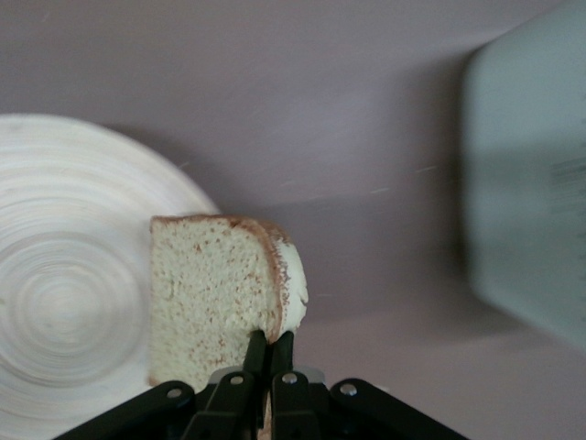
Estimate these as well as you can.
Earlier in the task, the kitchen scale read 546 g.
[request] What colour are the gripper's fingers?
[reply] Black
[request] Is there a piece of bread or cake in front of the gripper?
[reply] Yes, a piece of bread or cake is at the gripper's tips.
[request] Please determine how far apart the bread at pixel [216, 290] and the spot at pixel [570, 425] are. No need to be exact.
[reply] Approx. 44 cm
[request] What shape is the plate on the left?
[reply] Round
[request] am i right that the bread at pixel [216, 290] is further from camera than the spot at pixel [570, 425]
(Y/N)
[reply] N
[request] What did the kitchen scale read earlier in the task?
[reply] 546 g
